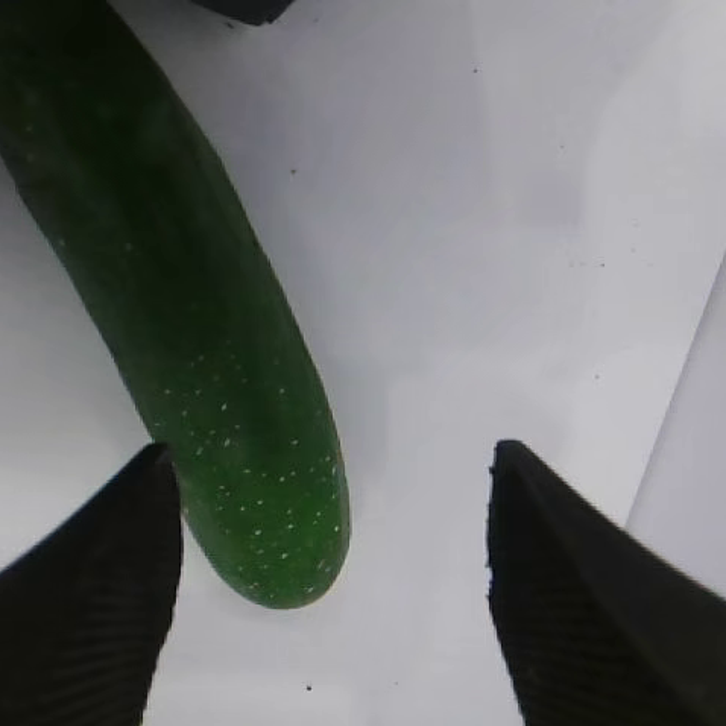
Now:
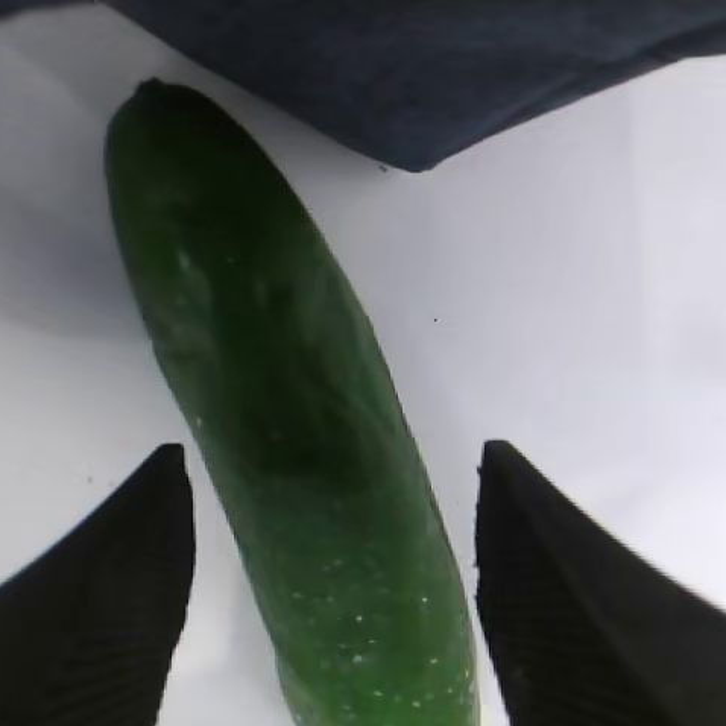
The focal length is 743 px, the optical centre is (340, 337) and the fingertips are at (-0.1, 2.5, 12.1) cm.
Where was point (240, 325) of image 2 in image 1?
[88, 150]
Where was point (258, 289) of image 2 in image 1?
[102, 116]
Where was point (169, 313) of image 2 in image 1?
[22, 143]
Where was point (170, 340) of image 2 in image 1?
[27, 171]
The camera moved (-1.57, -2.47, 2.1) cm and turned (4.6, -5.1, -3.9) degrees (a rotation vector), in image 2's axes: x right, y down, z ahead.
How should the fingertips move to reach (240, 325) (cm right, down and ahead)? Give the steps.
Same point in image 1: (88, 150)
Lens distortion: small
With the camera's turn undone = (88, 150) rotated by (-4.6, 5.1, 3.9) degrees = (174, 202)
Shift in y = 202 - 325 = -123 px
Pixels from centre = 202 - 337 = -135 px
Depth = (focal length · move down - pixels from centre · move ahead) / shift = (743 · (-2.47) - (-135) · 2.1) / (-123) = (-1835.21 - (-283.5)) / (-123) = -1551.71 / (-123) = 12.6 cm
Right of the camera = (x - centre x) · depth / focal length = (240 - 340) · 12.6 / 743 = -1.7 cm
Down from the camera = (y - centre y) · depth / focal length = (325 - 337) · 12.6 / 743 = -0.2 cm
From the fingertips = (right, down, depth) - fingertips = (-1.7, -0.2, 12.6) - (-0.1, 2.5, 12.1) = (-1.6, -2.7, 0.5) cm
Between the fingers? no
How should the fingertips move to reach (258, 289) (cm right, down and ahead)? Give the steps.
Same point in image 1: (102, 116)
Lens distortion: small
With the camera's turn undone = (102, 116) rotated by (-4.6, 5.1, 3.9) degrees = (190, 171)
Shift in y = 171 - 289 = -118 px
Pixels from centre = 171 - 337 = -166 px
Depth = (focal length · move down - pixels from centre · move ahead) / shift = (743 · (-2.47) - (-166) · 2.1) / (-118) = (-1835.21 - (-348.6)) / (-118) = -1486.61 / (-118) = 12.6 cm
Right of the camera = (x - centre x) · depth / focal length = (258 - 340) · 12.6 / 743 = -1.4 cm
Down from the camera = (y - centre y) · depth / focal length = (289 - 337) · 12.6 / 743 = -0.8 cm
From the fingertips = (right, down, depth) - fingertips = (-1.4, -0.8, 12.6) - (-0.1, 2.5, 12.1) = (-1.3, -3.3, 0.5) cm
Between the fingers? no
